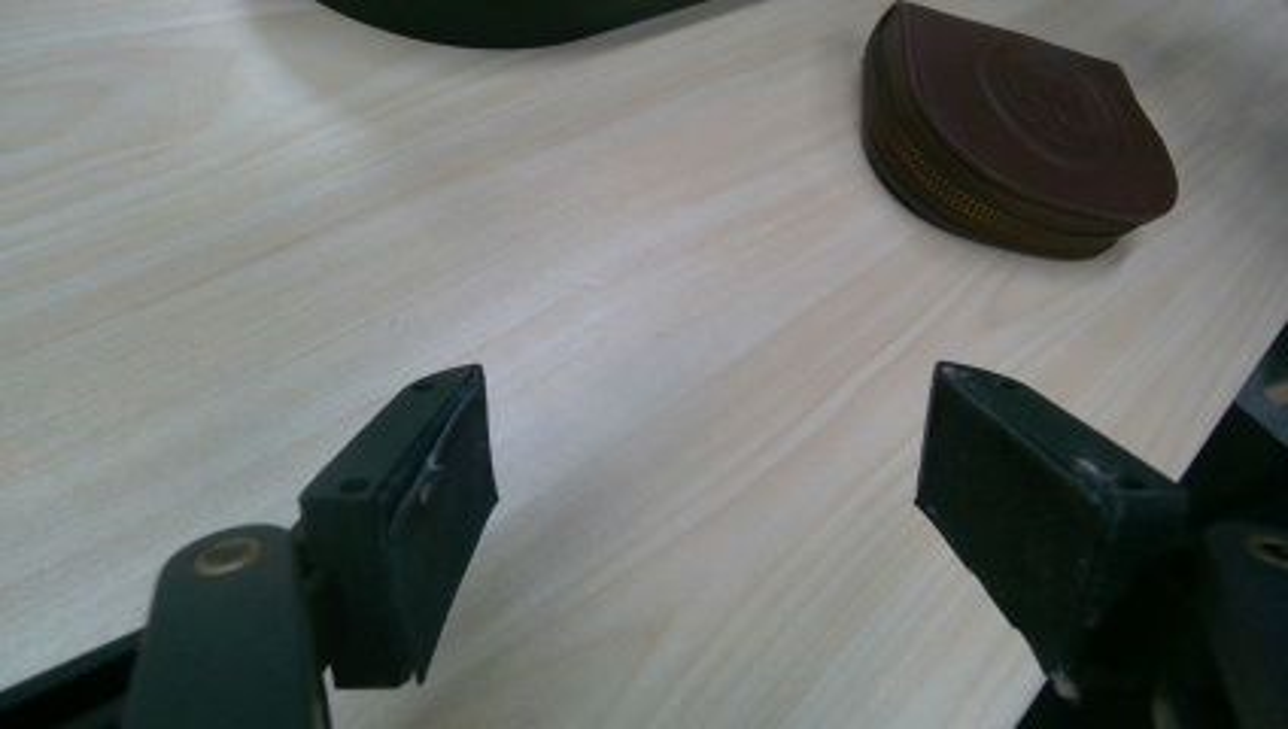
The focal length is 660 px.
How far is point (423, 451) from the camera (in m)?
0.076
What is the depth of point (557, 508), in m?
0.149
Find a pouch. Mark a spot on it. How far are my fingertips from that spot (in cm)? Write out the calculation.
Where the fingertips would meet: pixel (700, 408), depth ≈ 11.4 cm
Pouch: pixel (1013, 138), depth ≈ 20.7 cm
Forward = object depth − fingertip depth = 20.7 − 11.4 = 9.3 cm
Right of the fingertips ≈ 10.7 cm
Down from the fingertips ≈ -7.9 cm
Straight-line distance = √(forward² + right² + down²) = √(9.3² + 10.7² + (-7.9)²) = 16.2 cm
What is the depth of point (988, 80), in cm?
21.8
